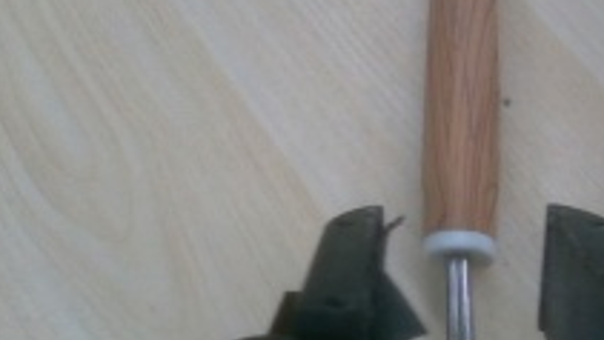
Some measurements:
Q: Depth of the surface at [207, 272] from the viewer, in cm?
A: 16.4 centimetres
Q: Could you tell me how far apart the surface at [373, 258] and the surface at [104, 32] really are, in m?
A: 0.135 metres
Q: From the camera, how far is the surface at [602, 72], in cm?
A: 15.6 centimetres
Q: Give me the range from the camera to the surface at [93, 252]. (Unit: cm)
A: 17.2 centimetres
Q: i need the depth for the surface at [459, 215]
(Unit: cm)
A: 12.8 centimetres
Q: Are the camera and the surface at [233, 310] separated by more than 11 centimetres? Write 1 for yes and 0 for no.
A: 1
